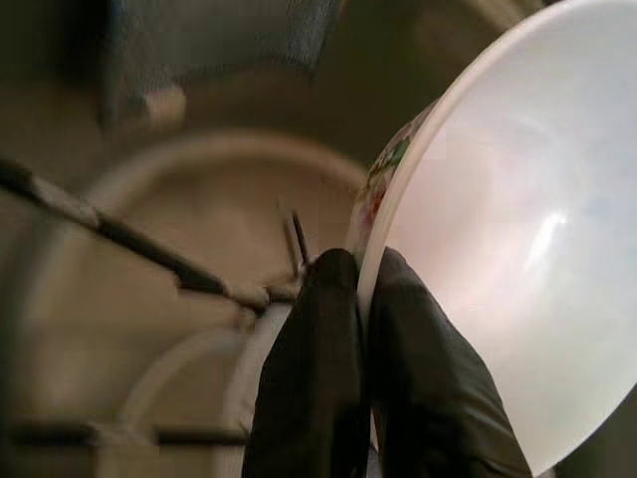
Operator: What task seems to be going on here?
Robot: Moving dishes, perhaps to or from a rack
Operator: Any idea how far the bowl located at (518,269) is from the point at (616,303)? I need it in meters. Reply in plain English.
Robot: Somewhere around 0.035 metres.
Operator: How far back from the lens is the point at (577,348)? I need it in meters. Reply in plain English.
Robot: Somewhere near 0.151 metres.
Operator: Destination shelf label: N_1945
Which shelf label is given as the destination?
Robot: N_1945
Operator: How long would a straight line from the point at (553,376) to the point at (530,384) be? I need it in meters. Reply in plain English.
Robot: Just about 0.009 metres.
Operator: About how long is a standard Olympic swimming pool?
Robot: 50 metres
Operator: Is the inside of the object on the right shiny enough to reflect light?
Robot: Yes, a bright reflection shows on its inner surface.
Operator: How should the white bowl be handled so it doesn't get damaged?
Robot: Hold it firmly by the rim and set it down gently so it doesn't chip or crack.
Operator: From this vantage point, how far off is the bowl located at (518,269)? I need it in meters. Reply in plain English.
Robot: It's roughly 0.153 metres from the lens.
